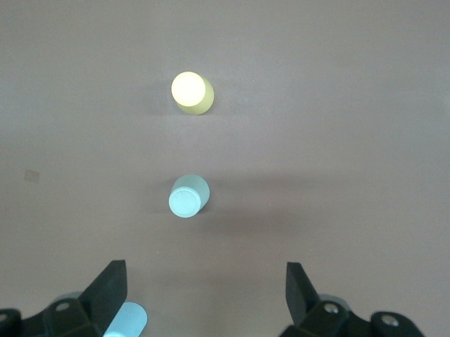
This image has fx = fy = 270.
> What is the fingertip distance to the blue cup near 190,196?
About 315 millimeters.
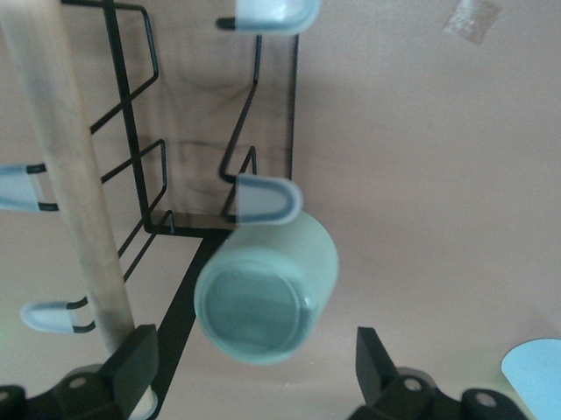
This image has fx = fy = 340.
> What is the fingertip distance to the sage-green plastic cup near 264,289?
About 22 millimeters.
